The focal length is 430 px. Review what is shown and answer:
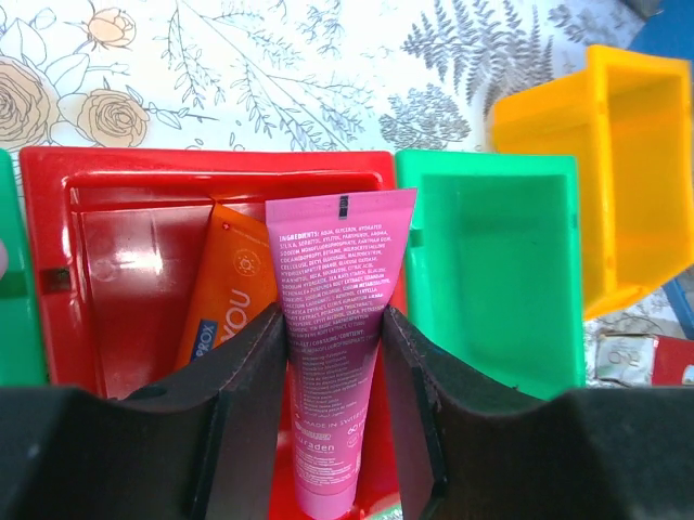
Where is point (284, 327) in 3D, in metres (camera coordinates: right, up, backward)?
(-0.017, -0.020, -0.135)

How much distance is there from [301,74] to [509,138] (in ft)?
0.497

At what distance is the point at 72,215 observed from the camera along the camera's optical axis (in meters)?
0.113

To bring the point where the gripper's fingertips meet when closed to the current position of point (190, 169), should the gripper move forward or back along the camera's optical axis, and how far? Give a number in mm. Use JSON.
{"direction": "back", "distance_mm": 23}

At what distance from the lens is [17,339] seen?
0.107 metres

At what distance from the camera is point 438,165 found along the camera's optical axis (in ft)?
0.575

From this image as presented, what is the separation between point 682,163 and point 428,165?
0.239 metres

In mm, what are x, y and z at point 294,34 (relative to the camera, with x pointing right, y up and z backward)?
(-24, 124, -227)

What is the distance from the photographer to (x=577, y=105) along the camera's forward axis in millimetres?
245

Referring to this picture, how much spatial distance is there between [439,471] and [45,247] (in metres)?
0.107

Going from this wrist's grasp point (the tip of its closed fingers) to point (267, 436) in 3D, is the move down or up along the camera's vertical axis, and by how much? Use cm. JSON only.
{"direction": "down", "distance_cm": 2.6}

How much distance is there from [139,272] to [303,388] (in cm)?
9.6

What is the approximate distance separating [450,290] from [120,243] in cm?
19.8

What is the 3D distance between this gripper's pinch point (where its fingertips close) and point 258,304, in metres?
0.061

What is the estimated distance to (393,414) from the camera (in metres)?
0.117

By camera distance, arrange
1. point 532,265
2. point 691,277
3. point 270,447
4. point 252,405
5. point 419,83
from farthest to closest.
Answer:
point 691,277 → point 419,83 → point 532,265 → point 270,447 → point 252,405

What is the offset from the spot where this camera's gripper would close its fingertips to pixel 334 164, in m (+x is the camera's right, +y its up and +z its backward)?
(0.000, 0.054, -0.002)

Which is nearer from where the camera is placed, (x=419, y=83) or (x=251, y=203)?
(x=251, y=203)

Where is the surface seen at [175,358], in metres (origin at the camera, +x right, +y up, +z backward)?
(-0.076, -0.044, -0.197)

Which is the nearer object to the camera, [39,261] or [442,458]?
[442,458]

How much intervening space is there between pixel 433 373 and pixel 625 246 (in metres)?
0.327

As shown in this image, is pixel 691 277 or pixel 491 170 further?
pixel 691 277

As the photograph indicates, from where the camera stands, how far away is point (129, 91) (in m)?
0.188

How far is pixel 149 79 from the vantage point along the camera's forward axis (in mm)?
192

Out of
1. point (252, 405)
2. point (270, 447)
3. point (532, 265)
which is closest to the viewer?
point (252, 405)

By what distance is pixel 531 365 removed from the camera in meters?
0.252

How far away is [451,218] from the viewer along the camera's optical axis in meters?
0.281
